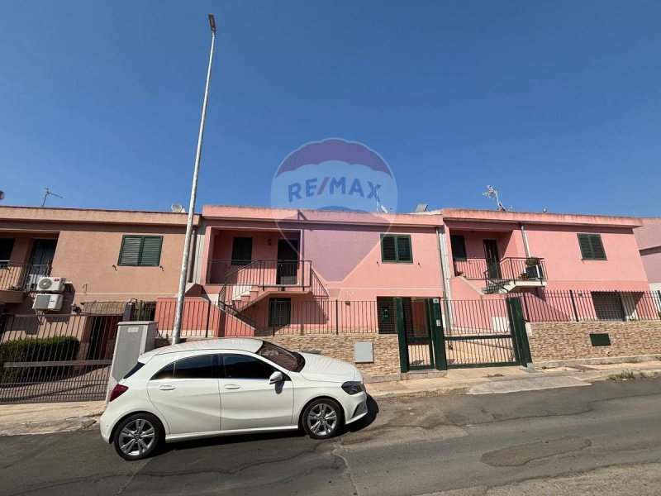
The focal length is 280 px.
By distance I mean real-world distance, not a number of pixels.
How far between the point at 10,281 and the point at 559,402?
20562mm

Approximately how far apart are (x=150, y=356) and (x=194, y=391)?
3.52ft

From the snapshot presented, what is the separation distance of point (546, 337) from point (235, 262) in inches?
527

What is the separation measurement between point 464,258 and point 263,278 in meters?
11.1

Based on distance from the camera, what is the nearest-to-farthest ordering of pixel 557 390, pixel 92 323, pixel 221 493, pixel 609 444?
pixel 221 493, pixel 609 444, pixel 557 390, pixel 92 323

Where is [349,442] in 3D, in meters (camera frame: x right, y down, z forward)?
(0.29, 3.02, 4.33)

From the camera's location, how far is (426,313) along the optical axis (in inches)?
346

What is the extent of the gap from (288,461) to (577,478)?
11.4 feet

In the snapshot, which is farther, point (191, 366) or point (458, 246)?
point (458, 246)

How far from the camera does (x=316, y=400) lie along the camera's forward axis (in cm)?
460

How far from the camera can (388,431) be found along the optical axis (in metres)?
4.71

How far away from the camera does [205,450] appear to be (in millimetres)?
4258

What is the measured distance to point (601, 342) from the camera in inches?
376

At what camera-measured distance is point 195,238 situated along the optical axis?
1346cm

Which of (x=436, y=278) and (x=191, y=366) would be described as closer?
(x=191, y=366)

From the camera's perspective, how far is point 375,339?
28.2 feet

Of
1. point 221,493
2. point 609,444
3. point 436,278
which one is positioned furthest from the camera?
point 436,278

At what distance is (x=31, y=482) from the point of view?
3576mm

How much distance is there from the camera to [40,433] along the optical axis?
5199 millimetres

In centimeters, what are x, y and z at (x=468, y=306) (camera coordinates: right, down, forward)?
(649, 273, 1306)

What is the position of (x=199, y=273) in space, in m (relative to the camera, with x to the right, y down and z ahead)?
(-6.20, 1.19, 13.19)

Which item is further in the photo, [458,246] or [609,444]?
[458,246]

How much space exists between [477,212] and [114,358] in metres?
16.8
